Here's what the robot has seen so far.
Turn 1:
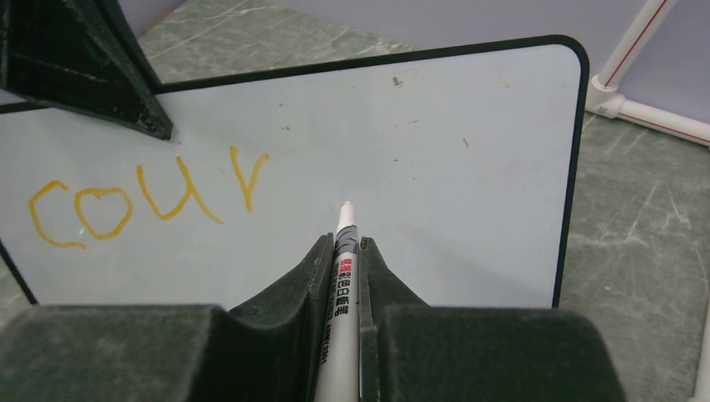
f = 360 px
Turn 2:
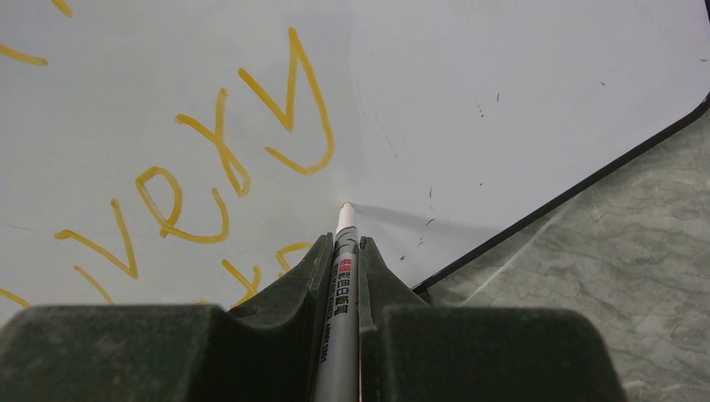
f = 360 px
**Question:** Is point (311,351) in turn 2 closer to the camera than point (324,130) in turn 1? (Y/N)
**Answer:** Y

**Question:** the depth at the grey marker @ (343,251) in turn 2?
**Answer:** 13.3 centimetres

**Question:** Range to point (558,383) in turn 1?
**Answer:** 3.0 centimetres

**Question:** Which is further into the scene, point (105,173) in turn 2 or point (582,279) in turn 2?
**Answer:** Point (582,279) in turn 2

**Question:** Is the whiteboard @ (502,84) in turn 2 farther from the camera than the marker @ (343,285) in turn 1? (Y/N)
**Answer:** Y

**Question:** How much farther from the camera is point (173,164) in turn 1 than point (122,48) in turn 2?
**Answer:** 9.9 centimetres

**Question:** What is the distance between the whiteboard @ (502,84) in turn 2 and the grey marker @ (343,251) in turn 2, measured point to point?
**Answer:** 10.9 centimetres

